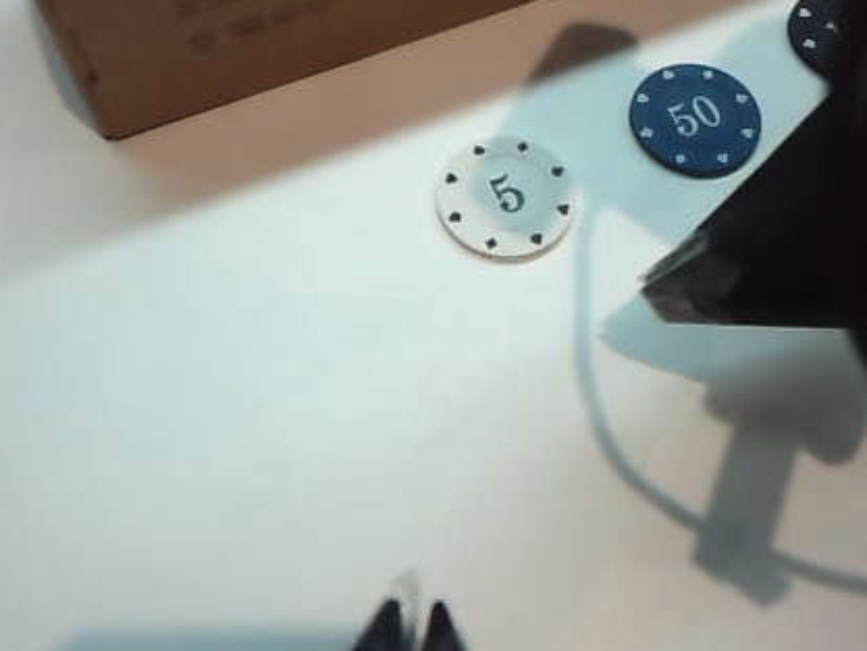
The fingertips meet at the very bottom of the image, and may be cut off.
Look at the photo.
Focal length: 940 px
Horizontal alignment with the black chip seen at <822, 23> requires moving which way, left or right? right
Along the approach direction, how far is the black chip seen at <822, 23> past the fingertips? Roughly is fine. approximately 228 millimeters
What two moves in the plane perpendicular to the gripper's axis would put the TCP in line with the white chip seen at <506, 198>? 9 millimeters right, then 29 millimeters down
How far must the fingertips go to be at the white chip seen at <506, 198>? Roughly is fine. approximately 170 millimeters
